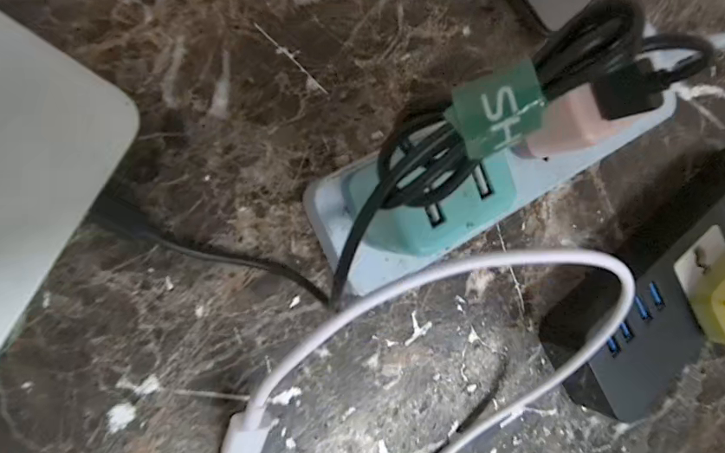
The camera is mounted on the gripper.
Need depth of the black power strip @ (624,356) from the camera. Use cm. Close to 24.2 cm.
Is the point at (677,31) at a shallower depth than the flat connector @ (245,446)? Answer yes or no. no
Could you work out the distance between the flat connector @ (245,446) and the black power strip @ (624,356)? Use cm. It comes to 15.9 cm.
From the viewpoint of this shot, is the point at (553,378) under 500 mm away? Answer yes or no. yes
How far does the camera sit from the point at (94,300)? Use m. I'd say 0.208 m.
